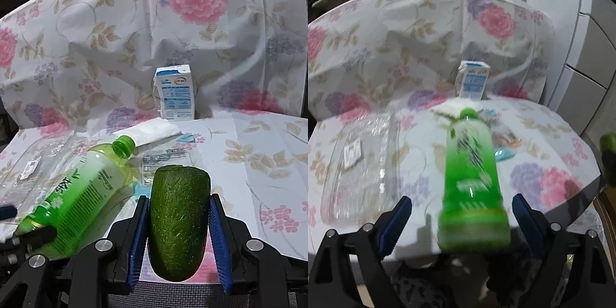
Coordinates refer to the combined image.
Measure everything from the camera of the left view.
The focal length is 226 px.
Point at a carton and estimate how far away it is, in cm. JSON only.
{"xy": [176, 92], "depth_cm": 41.9}
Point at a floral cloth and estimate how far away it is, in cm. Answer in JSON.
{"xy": [281, 161], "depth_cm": 29.5}
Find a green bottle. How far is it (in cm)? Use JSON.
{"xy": [80, 189], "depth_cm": 22.6}
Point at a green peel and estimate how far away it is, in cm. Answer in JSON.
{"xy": [178, 219], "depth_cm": 10.2}
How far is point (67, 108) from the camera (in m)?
0.475
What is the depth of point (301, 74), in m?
0.377
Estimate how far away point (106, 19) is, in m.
0.376
